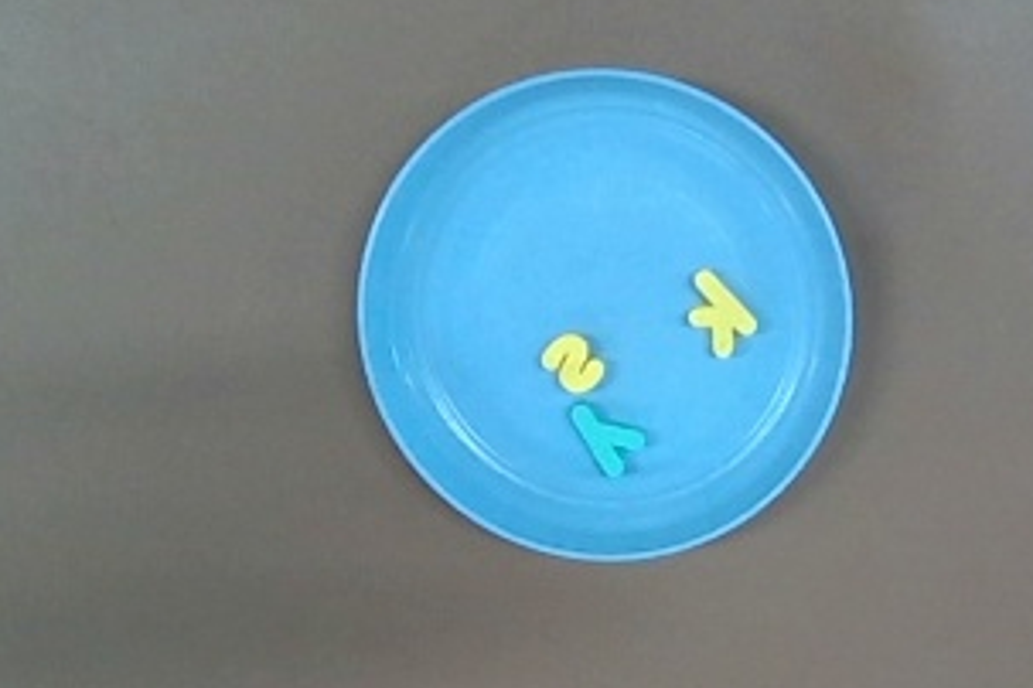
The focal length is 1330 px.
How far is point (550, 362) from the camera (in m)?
0.548
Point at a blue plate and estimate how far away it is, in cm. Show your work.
Location: (608, 298)
Opposite edges: (359, 316), (850, 316)
Span in the image = 850 - 359 = 491 px
True span ≈ 19.7 cm
Distance from the camera = focal length · true span / span in the image = 1330 · 19.7 / 491 = 53.4 cm
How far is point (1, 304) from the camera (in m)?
0.549
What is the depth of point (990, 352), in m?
0.558
